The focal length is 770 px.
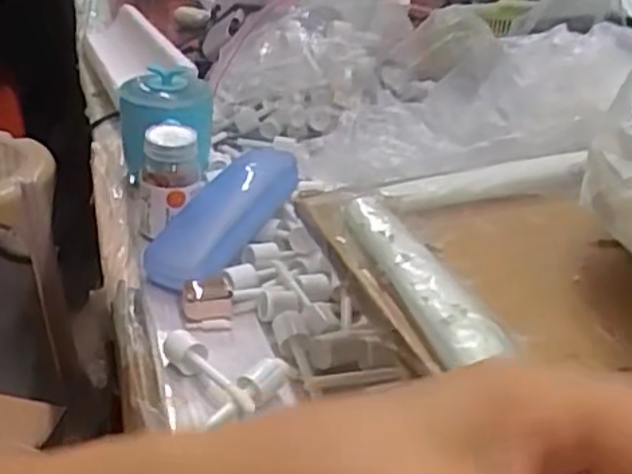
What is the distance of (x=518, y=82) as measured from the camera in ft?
1.909

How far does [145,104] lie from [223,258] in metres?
0.185

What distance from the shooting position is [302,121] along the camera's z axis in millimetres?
769

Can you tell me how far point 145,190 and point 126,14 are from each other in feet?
2.334

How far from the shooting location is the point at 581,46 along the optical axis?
1.824 ft

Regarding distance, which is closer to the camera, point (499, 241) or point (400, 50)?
point (499, 241)

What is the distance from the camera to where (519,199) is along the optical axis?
1.525 feet

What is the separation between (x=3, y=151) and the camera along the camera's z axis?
145.2 centimetres

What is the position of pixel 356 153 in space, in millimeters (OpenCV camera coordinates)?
(31, -66, 616)

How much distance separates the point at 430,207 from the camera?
0.451 m

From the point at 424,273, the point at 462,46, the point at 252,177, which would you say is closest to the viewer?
the point at 424,273

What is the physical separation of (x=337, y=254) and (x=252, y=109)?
15.71 inches

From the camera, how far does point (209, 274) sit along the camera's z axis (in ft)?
1.707

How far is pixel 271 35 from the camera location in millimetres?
795

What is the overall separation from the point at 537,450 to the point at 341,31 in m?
0.716

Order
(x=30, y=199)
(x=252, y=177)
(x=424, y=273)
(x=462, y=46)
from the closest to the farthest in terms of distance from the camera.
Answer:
(x=424, y=273)
(x=252, y=177)
(x=462, y=46)
(x=30, y=199)

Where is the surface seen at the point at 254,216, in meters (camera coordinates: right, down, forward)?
(-0.045, -0.015, 0.559)

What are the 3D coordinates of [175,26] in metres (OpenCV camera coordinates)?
(-0.252, -0.377, 1.356)

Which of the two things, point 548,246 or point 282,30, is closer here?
point 548,246

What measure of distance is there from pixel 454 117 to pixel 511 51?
0.227 ft

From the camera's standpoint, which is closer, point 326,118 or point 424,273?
point 424,273

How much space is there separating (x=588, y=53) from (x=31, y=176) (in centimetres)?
107.9

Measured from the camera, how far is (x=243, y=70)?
0.760m
